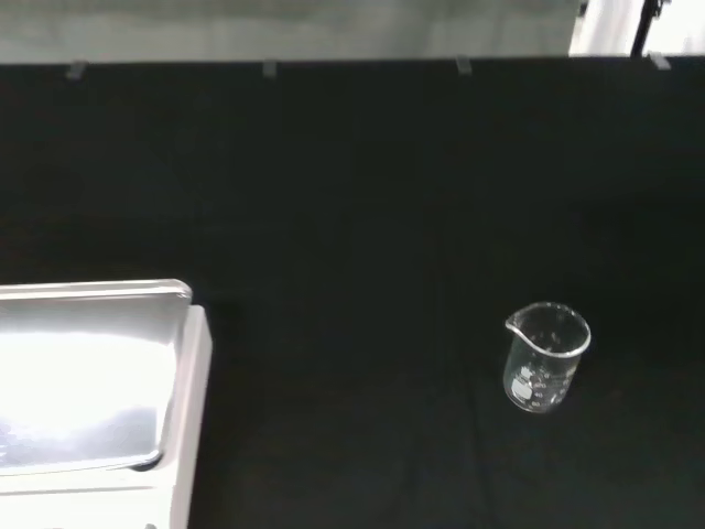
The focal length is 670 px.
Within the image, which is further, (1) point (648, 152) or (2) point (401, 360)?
(1) point (648, 152)

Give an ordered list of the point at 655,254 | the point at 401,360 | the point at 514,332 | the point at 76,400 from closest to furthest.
1. the point at 76,400
2. the point at 514,332
3. the point at 401,360
4. the point at 655,254

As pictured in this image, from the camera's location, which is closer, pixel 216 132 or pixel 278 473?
pixel 278 473

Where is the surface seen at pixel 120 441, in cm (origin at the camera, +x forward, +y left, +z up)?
(44.4, 15.4, -11.5)

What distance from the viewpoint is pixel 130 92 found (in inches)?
35.31

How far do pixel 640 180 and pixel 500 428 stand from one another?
0.389m

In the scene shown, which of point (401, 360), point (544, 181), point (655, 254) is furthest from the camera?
point (544, 181)

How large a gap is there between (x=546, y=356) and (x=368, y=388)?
0.147 m

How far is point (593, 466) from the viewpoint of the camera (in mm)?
510

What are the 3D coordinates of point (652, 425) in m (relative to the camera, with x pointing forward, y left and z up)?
(0.537, -0.235, -0.127)

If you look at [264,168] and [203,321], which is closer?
[203,321]

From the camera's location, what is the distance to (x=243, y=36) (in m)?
1.058

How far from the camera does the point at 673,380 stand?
568mm

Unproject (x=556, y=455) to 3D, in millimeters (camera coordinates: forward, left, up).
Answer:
(517, -153, -145)

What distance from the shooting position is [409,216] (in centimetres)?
72.1

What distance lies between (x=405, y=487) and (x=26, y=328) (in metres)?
0.306

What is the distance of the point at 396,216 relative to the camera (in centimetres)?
72.1

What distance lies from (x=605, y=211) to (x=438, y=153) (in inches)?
7.87

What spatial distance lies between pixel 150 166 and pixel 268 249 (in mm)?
203

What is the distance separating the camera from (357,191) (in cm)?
75.1

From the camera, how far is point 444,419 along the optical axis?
538 mm

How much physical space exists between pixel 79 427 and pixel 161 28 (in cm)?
77.0

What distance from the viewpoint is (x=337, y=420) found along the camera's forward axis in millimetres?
537
